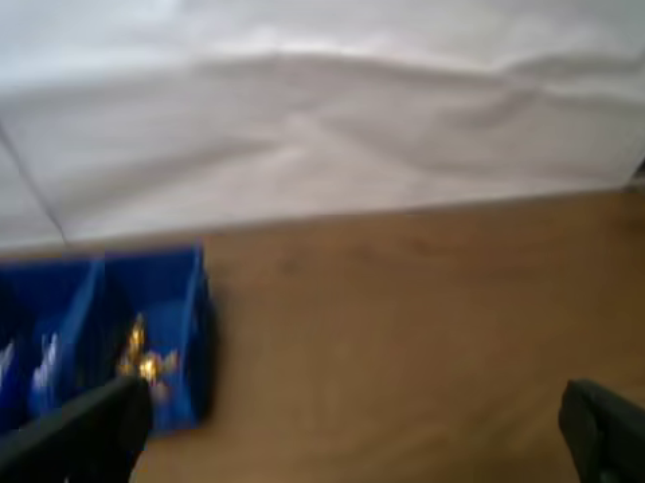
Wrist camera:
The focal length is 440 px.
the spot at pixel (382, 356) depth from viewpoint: 440 millimetres
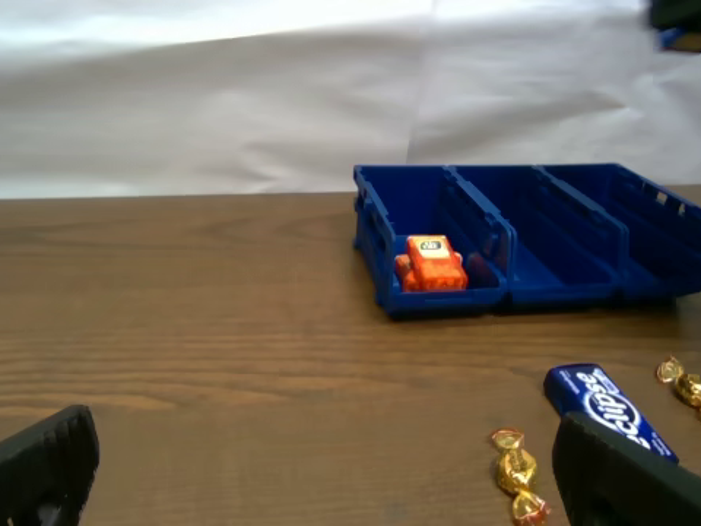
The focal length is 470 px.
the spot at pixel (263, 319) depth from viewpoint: 393 millimetres
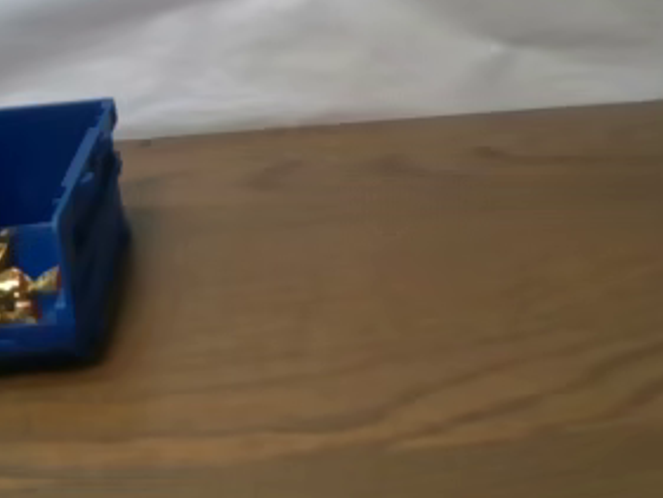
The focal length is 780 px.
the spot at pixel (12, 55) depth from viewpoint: 565 millimetres
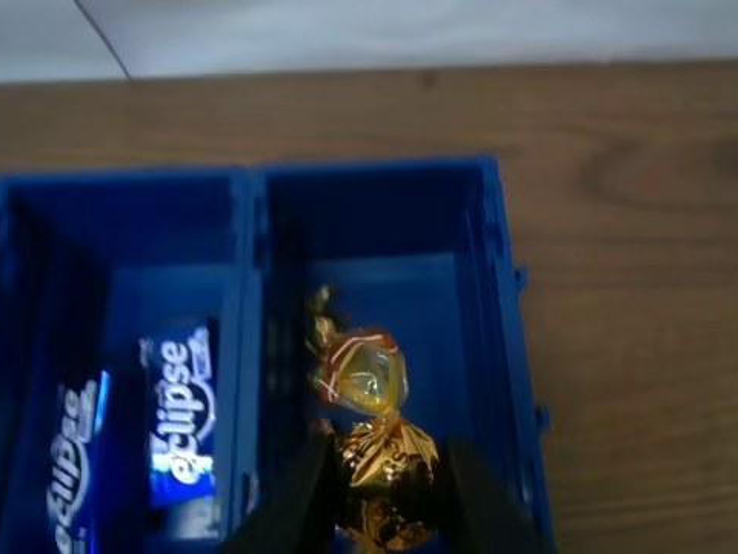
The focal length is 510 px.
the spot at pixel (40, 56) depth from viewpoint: 304 millimetres
